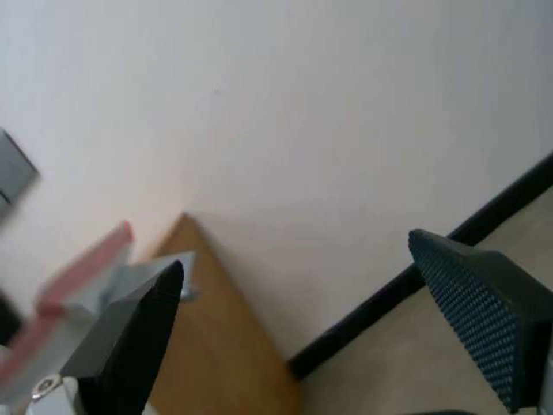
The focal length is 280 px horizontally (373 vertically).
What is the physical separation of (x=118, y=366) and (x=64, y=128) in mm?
655

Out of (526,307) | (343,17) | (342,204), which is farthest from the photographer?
(342,204)

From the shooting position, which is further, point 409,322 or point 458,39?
point 409,322

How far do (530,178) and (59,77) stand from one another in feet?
3.188

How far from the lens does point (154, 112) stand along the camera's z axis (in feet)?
1.835

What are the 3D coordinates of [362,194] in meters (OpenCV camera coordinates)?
(0.181, -0.025, 0.595)

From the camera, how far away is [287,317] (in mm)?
680

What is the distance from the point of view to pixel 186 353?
1.316 ft

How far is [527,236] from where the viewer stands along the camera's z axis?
55.7 centimetres

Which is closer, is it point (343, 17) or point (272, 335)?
point (343, 17)

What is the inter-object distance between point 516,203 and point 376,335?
369 mm

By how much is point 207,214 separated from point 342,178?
0.297 meters

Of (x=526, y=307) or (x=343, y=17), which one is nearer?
(x=526, y=307)

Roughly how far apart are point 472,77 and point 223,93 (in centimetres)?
48.0

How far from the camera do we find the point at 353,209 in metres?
0.604

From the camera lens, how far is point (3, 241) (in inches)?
25.11

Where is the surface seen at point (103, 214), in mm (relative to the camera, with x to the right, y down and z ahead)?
(-387, 6, 618)

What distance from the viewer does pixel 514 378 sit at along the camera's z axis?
0.243ft

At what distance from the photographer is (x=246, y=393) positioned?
47.8 centimetres

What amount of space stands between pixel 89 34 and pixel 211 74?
0.776 ft

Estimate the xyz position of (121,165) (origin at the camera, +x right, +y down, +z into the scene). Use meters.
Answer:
(-0.329, -0.072, 0.589)

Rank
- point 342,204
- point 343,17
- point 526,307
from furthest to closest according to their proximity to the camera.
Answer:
point 342,204 → point 343,17 → point 526,307

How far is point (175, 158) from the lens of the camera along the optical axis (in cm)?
58.2
